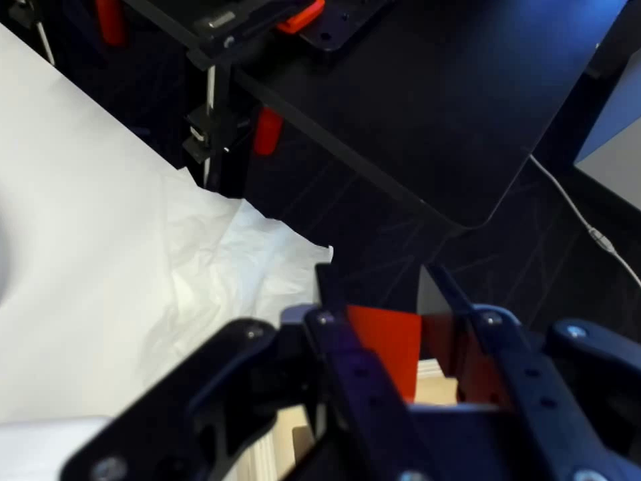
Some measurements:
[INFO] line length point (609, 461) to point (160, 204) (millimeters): 413
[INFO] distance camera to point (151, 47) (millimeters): 1359
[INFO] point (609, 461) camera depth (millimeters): 76
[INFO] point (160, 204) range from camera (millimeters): 437
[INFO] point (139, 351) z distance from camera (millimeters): 385
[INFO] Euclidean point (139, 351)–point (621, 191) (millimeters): 1495
